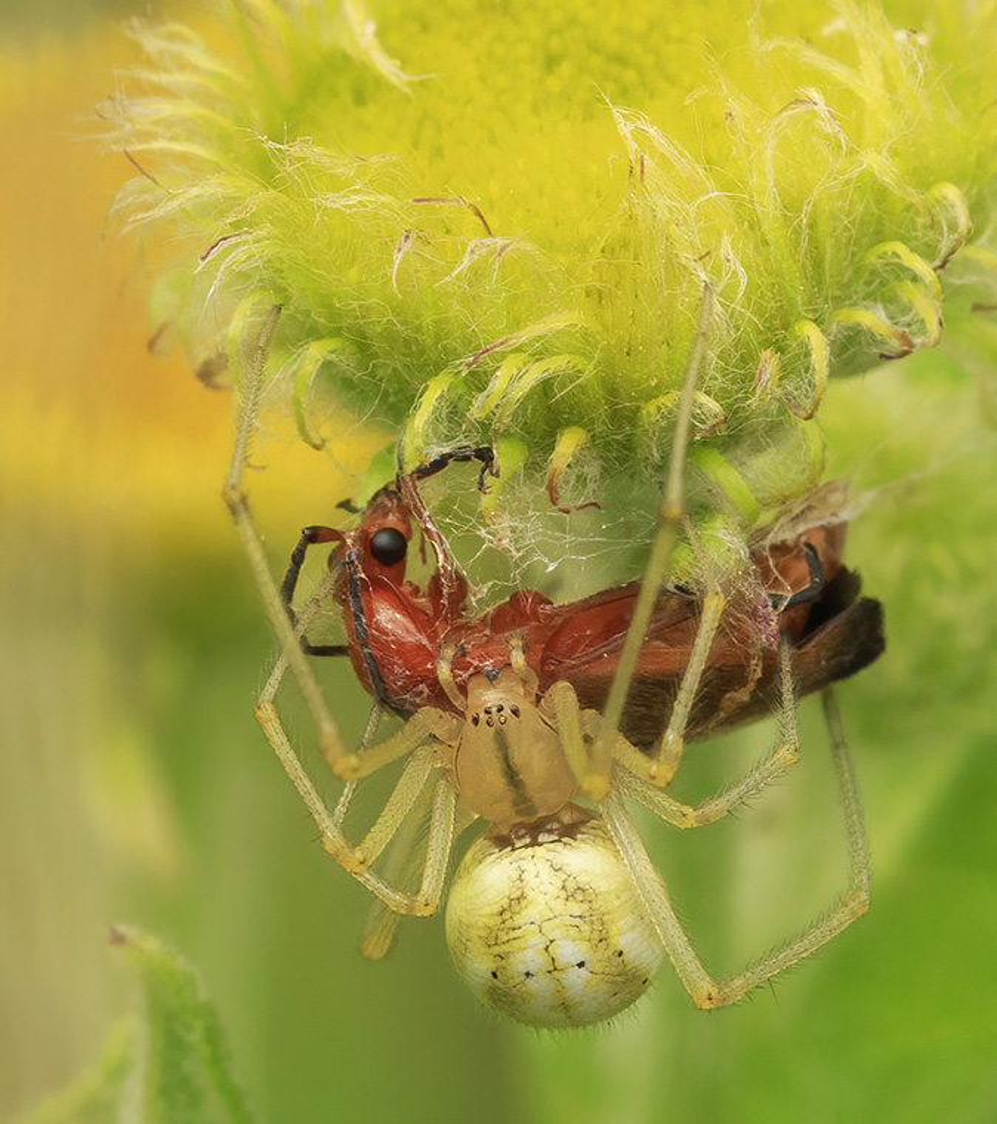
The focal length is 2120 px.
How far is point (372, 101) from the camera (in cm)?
3.6
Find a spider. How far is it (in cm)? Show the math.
Pixel: (558, 740)
Opposite edges: (268, 681), (854, 793)
Apparent size = √((854 − 268)² + (793 − 681)²) = 597 px
Actual size ≈ 1.0 cm
Distance from the camera = focal length × actual size / apparent size = 2120 × 1.0 / 597 = 3.6 cm
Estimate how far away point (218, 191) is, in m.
0.036
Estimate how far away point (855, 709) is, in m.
0.044
